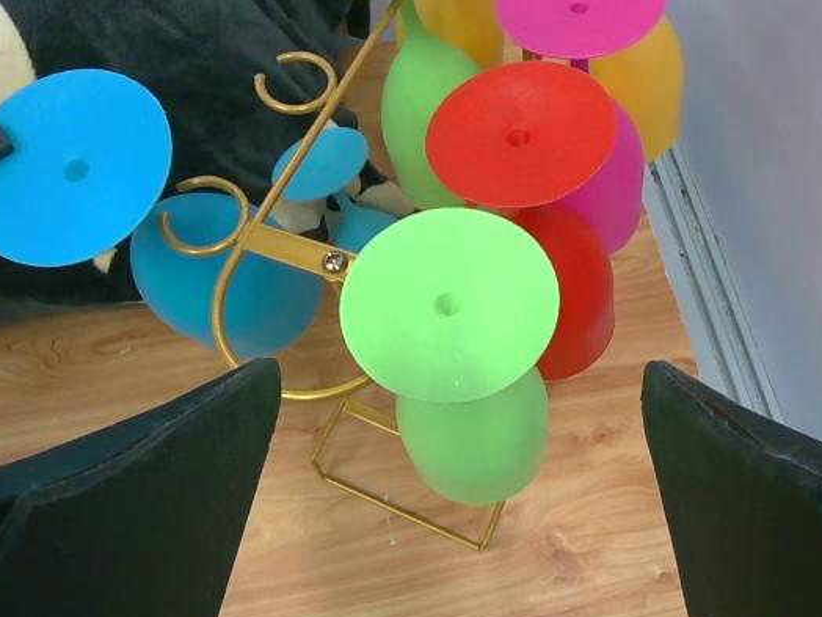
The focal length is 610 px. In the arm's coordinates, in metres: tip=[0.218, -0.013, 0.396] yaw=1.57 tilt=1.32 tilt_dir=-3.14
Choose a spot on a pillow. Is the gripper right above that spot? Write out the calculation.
Pillow: pixel (187, 8)
Where the gripper would land: (475, 482)
Error right in the picture ≈ -0.214 m
Error up in the picture ≈ 0.334 m
Picture right, in the arm's axes = (cos(yaw), sin(yaw)) = (cos(1.57), sin(1.57)) = (0.001, 1.000)
Picture up, in the arm's axes = (-sin(yaw), cos(yaw)) = (-1.000, 0.001)
Move = error right × picture right + error up × picture up = -0.214 × (0.001, 1.000) + 0.334 × (-1.000, 0.001) = (-0.334, -0.214) m
Target = tip + move = (0.218, -0.013) + (-0.334, -0.214) = (-0.116, -0.227) m
Distance to move = √((-0.334)² + (-0.214)²) = 0.397 m
Lined up (within 0.02 m)? 0.397 ≥ 0.02, so no
